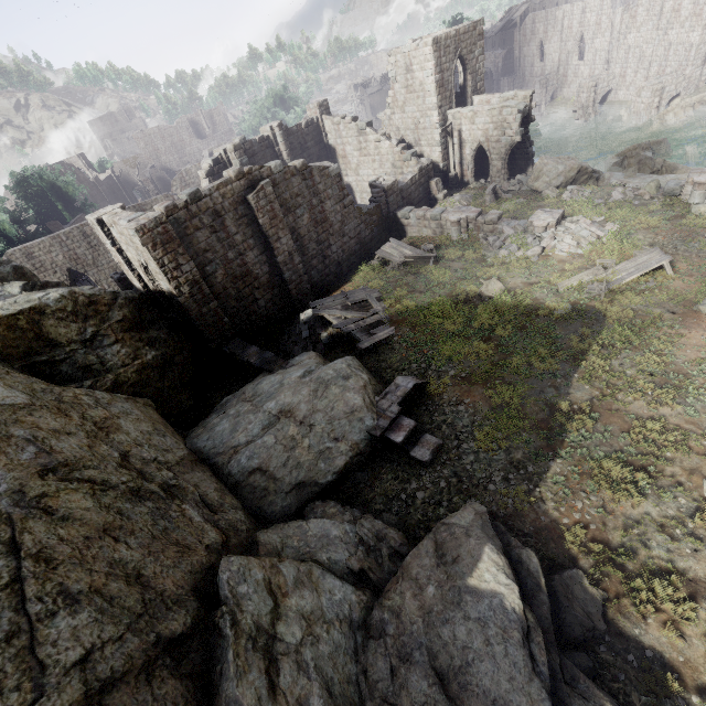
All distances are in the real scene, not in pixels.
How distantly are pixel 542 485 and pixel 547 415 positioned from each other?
2309 millimetres

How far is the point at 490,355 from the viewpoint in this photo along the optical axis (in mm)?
12875

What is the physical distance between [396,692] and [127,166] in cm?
9819

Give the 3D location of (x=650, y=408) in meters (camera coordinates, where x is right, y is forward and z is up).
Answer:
(7.97, 9.46, -1.49)

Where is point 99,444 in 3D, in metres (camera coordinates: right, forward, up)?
(-5.97, 8.33, -2.15)

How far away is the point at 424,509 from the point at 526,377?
552 centimetres

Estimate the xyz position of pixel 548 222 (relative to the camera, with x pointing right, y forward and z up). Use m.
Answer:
(9.59, 17.28, 6.40)

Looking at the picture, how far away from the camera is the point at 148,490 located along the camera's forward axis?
7.88m

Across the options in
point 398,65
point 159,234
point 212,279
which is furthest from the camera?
point 398,65

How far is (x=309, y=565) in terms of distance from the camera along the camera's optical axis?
732 cm

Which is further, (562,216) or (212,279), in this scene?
(562,216)

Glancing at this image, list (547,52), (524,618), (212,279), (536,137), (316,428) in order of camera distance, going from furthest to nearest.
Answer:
(547,52), (536,137), (212,279), (316,428), (524,618)

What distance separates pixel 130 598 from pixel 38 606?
113 centimetres

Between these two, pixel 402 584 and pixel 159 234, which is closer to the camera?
pixel 402 584

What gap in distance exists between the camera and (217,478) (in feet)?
35.5

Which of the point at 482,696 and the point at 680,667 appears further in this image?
the point at 680,667

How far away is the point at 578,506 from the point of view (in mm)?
8211

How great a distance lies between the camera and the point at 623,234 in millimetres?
15078

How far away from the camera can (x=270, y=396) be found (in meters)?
12.4

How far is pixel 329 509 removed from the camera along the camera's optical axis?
9273 mm

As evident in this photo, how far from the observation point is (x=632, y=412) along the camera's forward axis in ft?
31.5

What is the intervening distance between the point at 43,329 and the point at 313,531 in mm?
10620

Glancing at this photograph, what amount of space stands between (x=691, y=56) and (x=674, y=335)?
4149 centimetres
